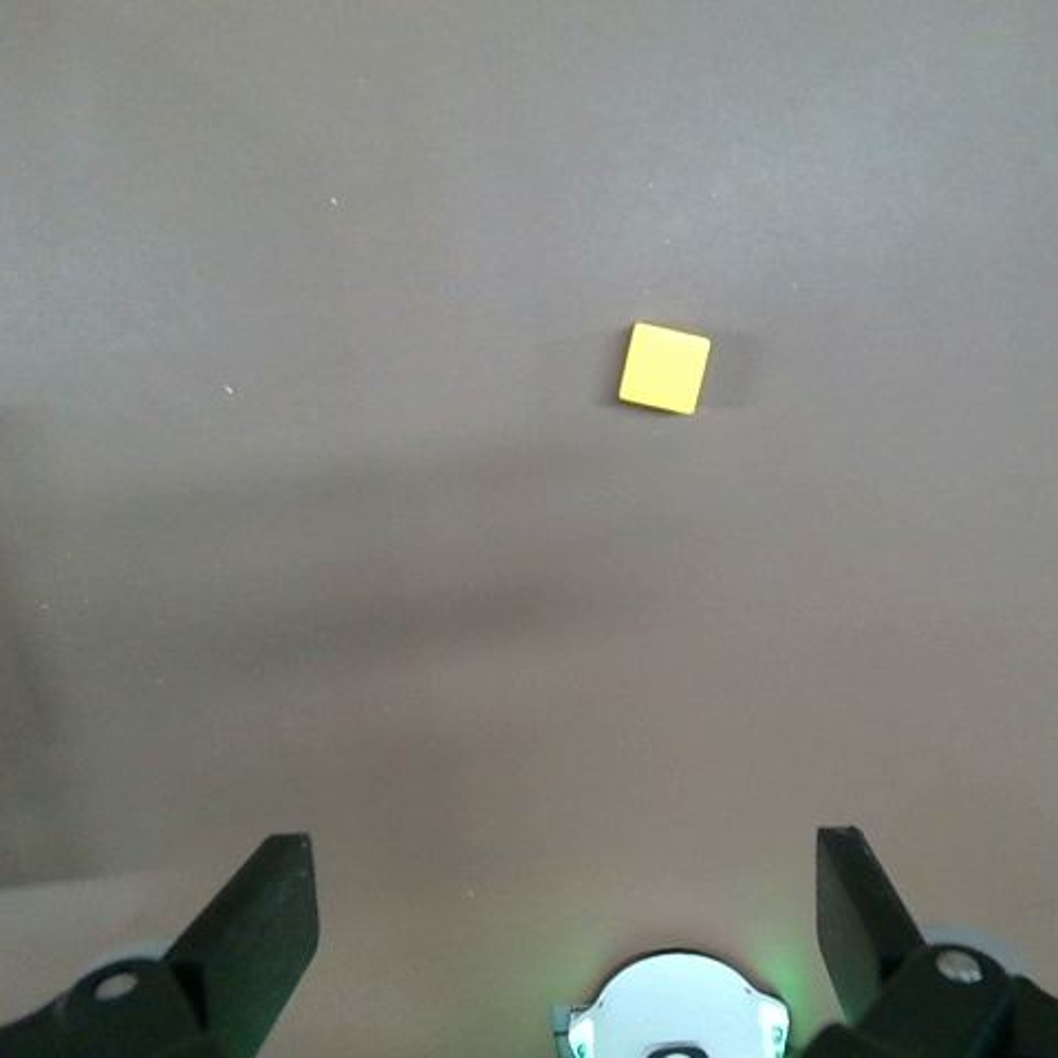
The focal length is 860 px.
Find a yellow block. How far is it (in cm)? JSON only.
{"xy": [664, 373], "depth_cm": 56.5}
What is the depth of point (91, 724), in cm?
67.5
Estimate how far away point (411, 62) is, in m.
0.55
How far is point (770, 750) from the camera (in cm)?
67.6
